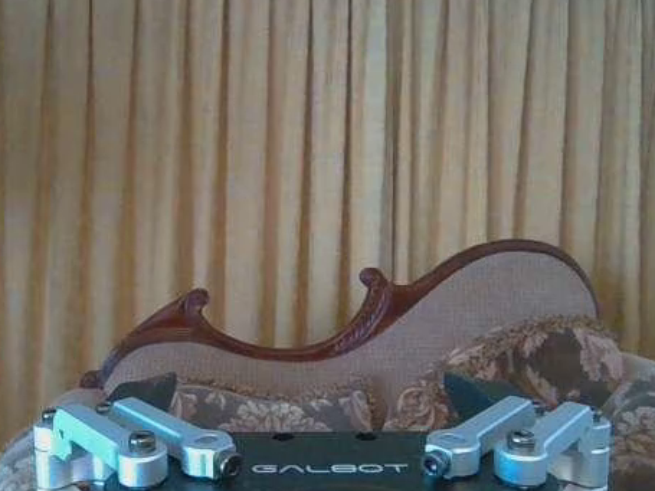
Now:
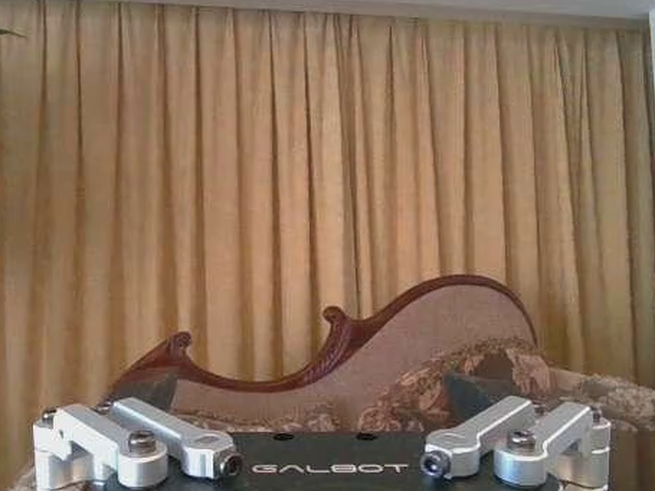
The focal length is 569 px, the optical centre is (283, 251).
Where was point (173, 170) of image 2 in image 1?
[194, 105]
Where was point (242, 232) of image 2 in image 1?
[269, 179]
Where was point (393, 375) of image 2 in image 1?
[439, 351]
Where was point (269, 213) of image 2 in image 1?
[300, 160]
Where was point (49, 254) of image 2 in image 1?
[53, 193]
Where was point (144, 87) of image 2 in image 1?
[165, 6]
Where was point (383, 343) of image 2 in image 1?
[427, 313]
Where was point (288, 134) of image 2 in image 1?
[326, 70]
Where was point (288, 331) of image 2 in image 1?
[315, 292]
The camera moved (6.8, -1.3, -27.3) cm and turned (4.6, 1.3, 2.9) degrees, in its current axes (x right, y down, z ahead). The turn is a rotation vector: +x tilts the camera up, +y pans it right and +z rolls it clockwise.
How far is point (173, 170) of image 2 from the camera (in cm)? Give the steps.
Match in image 1: (194, 105)
Lens distortion: small
Corrected for the turn = (194, 105) rotated by (-4.6, -1.3, -2.9) degrees = (176, 157)
Disparity in y = 157 - 170 = -13 px
Pixels from centre = 157 - 251 = -94 px
Depth = (focal length × move down - pixels from centre × move ahead) / disparity = (569 × (-1.3) - (-94) × (-27.3)) / (-13) = (-739.7 - 2566.2) / (-13) = -3305.9 / (-13) = 254.3 cm
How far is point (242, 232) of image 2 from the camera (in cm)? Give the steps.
Match in image 1: (269, 179)
Lens distortion: small
Corrected for the turn = (269, 179) rotated by (-4.6, -1.3, -2.9) degrees = (254, 226)
Disparity in x = 254 - 242 = 12 px
Pixels from centre = 254 - 283 = -29 px
Depth = (focal length × move right - pixels from centre × move ahead) / disparity = (569 × 6.8 - (-29) × (-27.3)) / 12 = (3869.2 - 791.7) / 12 = 3077.5 / 12 = 256.5 cm
